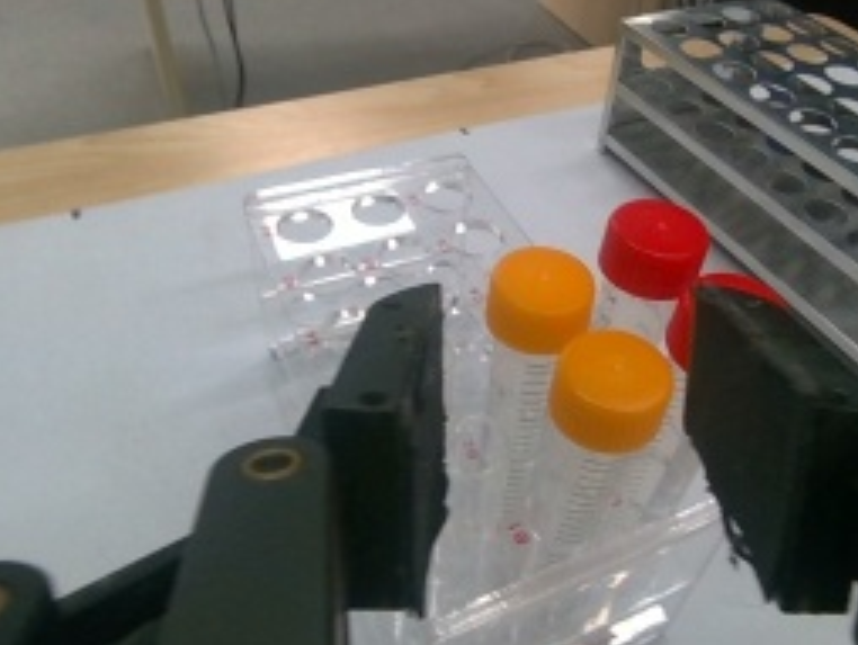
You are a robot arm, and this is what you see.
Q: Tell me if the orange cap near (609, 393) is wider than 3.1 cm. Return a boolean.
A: false
